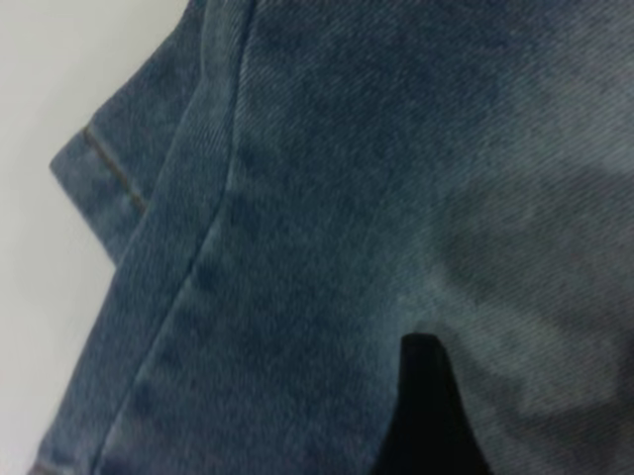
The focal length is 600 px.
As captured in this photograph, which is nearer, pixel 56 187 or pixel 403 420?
pixel 403 420

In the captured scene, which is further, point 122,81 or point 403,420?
point 122,81

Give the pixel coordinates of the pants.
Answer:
(396, 198)

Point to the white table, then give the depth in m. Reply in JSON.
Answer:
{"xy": [50, 79], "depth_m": 0.178}

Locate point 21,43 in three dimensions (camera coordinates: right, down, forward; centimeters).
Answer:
(-8.9, -6.0, 18.1)

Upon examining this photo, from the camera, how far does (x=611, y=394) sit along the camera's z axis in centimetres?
13.0

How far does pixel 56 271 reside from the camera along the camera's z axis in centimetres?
17.5

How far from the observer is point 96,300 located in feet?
0.563

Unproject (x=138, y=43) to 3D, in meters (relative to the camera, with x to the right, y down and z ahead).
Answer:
(-0.052, -0.056, 0.171)

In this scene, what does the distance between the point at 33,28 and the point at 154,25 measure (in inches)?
1.58

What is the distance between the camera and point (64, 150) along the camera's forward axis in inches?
6.95

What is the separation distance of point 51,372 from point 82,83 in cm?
8.3

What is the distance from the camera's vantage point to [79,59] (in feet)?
0.577

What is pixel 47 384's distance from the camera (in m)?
0.175

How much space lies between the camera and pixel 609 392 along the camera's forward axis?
13.0 centimetres

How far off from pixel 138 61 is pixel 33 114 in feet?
0.121

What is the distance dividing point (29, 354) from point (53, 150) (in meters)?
0.059

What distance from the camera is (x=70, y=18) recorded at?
177 mm
